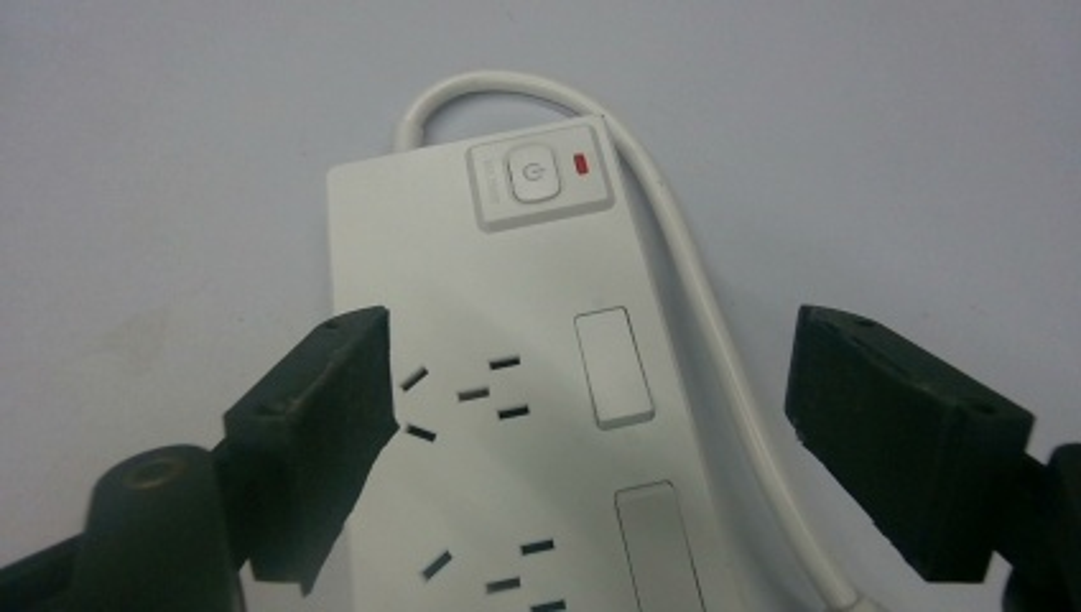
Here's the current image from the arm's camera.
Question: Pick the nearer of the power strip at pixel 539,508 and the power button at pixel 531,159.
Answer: power strip

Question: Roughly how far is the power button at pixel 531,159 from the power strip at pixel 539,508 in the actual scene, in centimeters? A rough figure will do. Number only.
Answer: 9

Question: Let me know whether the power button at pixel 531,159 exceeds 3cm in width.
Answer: No.

